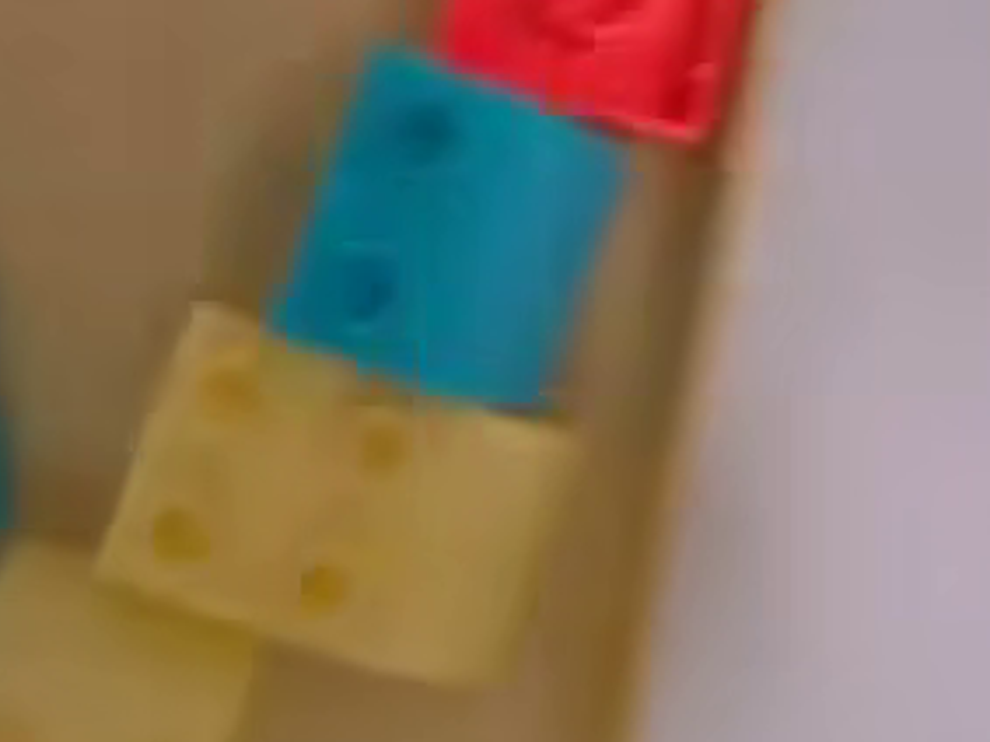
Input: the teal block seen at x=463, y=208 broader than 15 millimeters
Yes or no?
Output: Yes
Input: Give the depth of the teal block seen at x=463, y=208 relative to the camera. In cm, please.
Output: 14.4 centimeters
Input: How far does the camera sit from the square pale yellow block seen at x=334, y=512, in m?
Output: 0.153 meters
